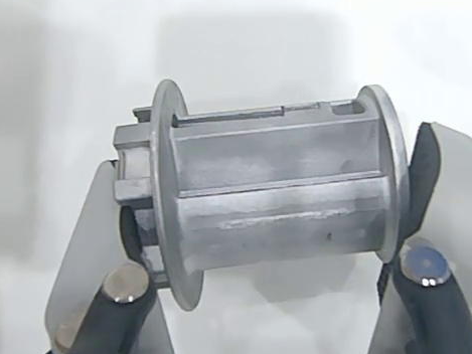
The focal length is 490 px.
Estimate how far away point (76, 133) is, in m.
0.179
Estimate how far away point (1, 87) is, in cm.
18.2
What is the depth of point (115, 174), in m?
0.105
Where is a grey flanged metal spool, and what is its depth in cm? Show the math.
Pixel: (233, 188)
Endpoints: (130, 207), (403, 139)
Apparent span = sqrt((403 - 130)^2 + (207 - 139)^2) = 281 px
Physical span ≈ 5.8 cm
Distance = focal length * physical span / apparent span = 490 * 5.8 / 281 = 10.1 cm
